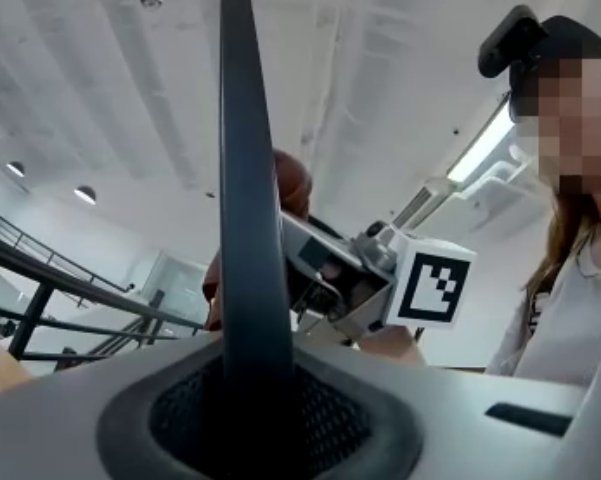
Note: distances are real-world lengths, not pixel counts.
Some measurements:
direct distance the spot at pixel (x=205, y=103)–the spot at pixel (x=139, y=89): 1.1 m
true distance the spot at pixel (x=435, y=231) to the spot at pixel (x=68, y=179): 8.2 m
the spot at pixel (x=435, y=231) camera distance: 3.3 m
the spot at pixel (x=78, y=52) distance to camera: 2.4 m
